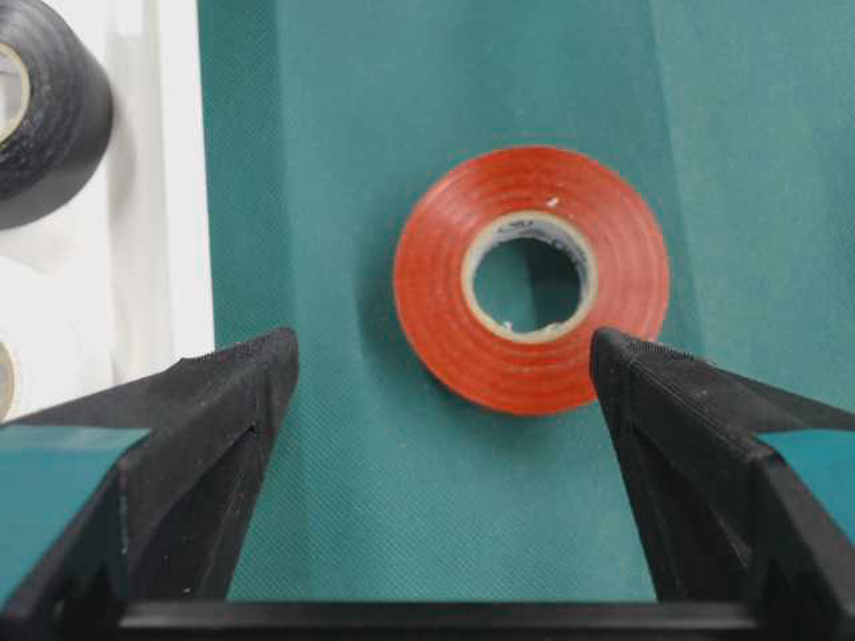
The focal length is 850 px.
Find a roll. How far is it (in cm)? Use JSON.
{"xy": [551, 194], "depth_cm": 23.2}
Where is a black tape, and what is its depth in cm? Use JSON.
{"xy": [55, 147], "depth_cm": 23.9}
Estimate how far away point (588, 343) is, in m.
0.224
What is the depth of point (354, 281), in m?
0.249
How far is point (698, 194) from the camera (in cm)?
24.8
